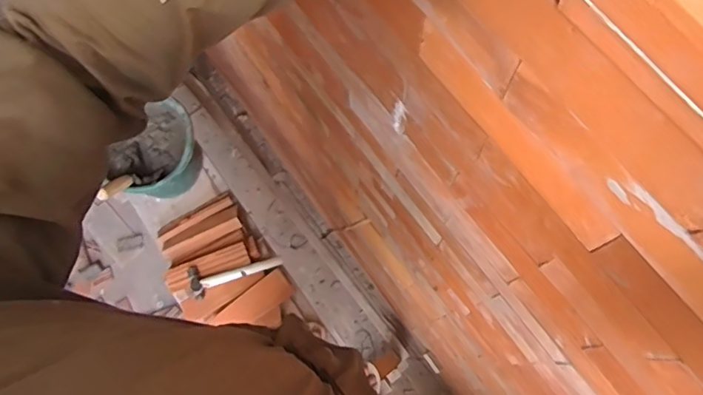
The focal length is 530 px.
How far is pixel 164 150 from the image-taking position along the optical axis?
1.522 meters

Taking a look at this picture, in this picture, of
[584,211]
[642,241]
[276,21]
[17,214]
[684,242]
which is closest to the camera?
[17,214]

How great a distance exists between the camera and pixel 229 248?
4.805ft

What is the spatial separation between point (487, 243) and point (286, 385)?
0.364 meters

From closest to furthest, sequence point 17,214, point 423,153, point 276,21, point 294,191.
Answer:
point 17,214 → point 423,153 → point 276,21 → point 294,191

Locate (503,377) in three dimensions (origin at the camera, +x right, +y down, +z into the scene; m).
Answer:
(0.315, 0.373, 1.087)

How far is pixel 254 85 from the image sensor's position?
1.762 meters

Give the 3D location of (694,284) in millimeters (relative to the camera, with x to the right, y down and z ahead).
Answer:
(222, 56, 340)

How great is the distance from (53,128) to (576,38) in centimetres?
30.0

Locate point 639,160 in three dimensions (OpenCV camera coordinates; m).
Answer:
(0.171, -0.022, 0.311)

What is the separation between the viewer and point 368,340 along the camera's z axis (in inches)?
95.84

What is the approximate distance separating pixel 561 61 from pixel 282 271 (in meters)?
1.211

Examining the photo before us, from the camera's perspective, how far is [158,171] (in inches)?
60.18

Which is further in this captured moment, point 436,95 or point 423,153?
point 423,153

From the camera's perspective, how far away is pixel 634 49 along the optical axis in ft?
0.836

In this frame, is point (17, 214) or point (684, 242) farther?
point (684, 242)

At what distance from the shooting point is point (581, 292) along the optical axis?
50.6 centimetres

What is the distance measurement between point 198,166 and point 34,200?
1.375 meters

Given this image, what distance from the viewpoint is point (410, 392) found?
230.9cm

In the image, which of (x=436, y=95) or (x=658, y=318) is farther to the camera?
(x=436, y=95)

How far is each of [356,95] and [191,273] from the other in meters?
0.875

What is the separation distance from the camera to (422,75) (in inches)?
20.38

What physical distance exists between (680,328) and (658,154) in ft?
0.580
